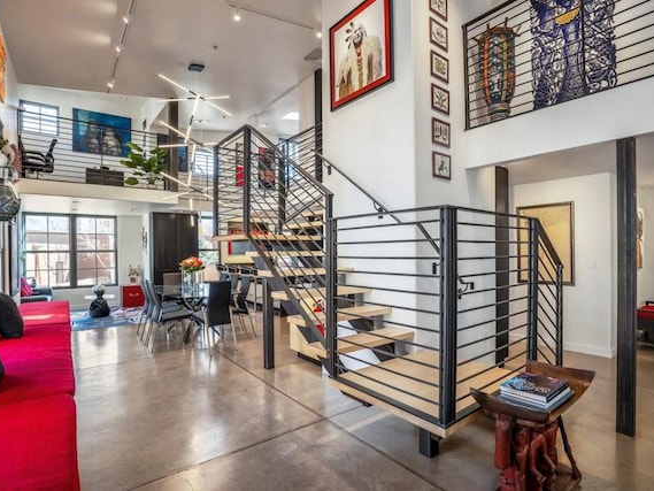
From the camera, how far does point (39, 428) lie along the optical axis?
1719mm

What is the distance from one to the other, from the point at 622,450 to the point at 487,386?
43.5 inches

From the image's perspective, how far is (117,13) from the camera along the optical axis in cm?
462

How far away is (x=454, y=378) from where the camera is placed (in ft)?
6.83

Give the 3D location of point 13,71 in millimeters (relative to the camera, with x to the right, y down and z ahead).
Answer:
(-4726, -2620, 5844)

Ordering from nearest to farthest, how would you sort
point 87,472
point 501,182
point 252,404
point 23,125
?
point 87,472 → point 252,404 → point 501,182 → point 23,125

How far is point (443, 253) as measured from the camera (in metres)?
2.09

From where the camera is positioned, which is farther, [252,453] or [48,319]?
[48,319]

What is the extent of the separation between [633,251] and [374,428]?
2.38 m

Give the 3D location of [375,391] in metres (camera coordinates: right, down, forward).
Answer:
(0.32, 0.95, 2.44)

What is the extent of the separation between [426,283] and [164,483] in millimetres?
2450

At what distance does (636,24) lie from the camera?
3712 mm

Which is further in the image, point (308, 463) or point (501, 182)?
point (501, 182)

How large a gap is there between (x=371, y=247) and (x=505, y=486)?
2.26 metres

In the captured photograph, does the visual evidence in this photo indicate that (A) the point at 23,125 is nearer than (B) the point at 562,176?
No

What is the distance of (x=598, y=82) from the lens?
331cm

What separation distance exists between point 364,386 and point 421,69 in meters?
2.79

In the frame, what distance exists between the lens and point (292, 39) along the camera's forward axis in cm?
527

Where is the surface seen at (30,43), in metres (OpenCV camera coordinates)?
(-4.02, -2.75, 5.25)

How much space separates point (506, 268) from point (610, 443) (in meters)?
1.98

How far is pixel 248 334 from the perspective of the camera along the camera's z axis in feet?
20.8

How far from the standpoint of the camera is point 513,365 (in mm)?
4163

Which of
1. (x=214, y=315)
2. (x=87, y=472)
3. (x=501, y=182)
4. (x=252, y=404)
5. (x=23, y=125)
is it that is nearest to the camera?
(x=87, y=472)
